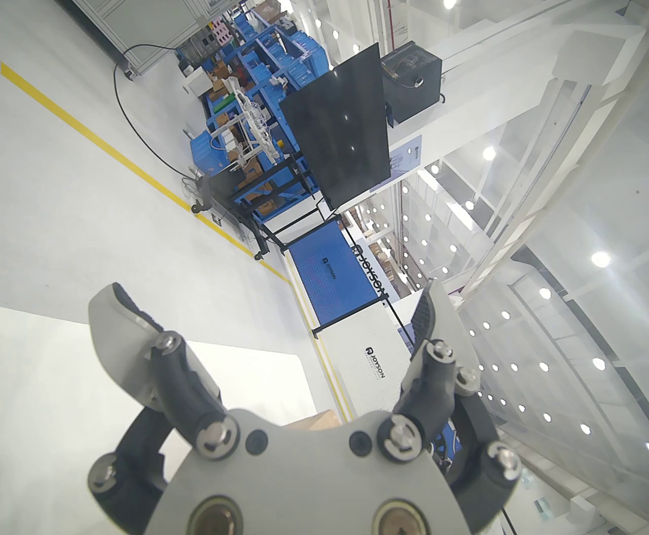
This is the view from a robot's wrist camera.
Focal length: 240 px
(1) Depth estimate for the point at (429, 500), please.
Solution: Roughly 0.05 m.
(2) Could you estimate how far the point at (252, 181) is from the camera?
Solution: Roughly 2.63 m.
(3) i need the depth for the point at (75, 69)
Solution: Roughly 1.36 m.
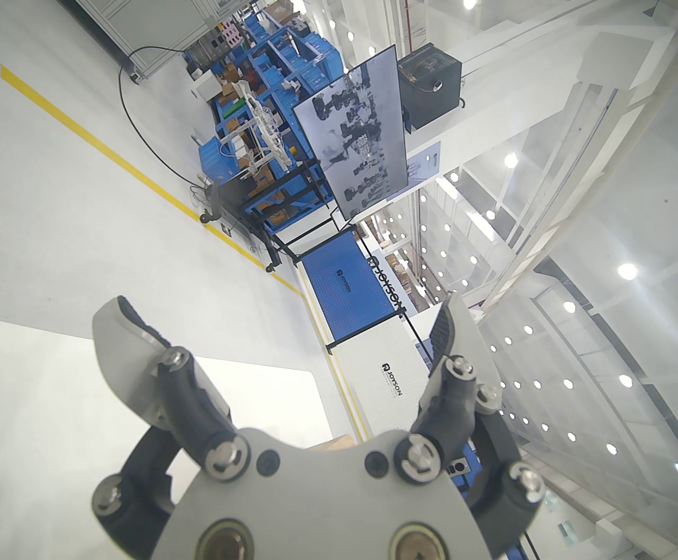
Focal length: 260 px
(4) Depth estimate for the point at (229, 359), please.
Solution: Roughly 1.50 m.
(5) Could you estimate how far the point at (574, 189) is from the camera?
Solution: Roughly 3.69 m.
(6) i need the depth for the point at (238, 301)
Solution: Roughly 1.91 m.
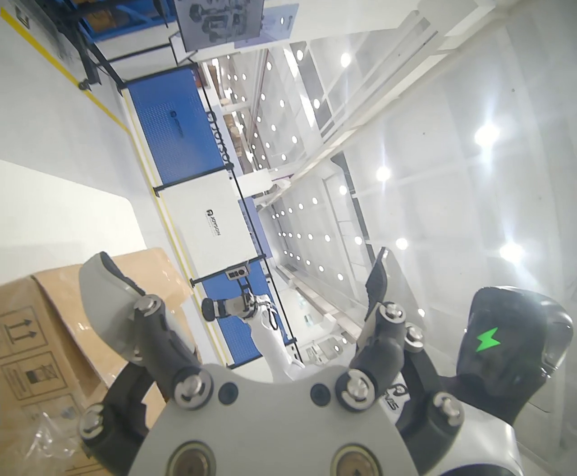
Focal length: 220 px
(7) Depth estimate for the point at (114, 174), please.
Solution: Roughly 1.96 m.
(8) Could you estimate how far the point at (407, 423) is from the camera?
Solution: Roughly 0.07 m.
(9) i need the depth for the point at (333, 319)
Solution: Roughly 6.81 m.
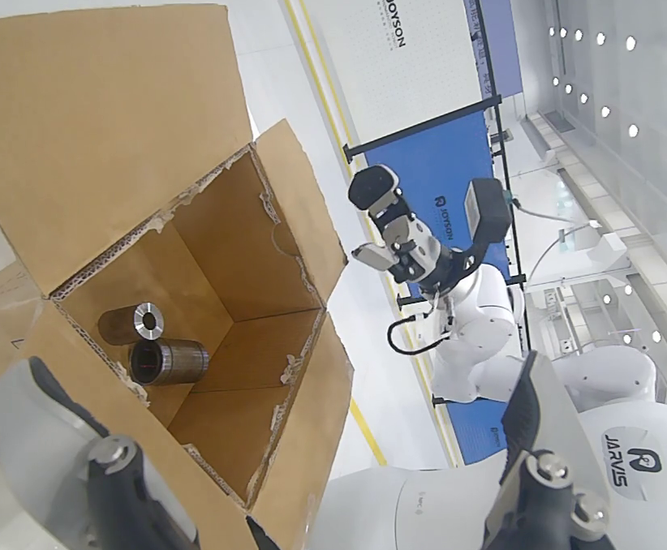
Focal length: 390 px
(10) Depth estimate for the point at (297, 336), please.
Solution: Roughly 0.50 m.
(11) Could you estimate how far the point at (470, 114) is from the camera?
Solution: Roughly 2.80 m.
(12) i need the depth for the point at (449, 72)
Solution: Roughly 2.73 m.
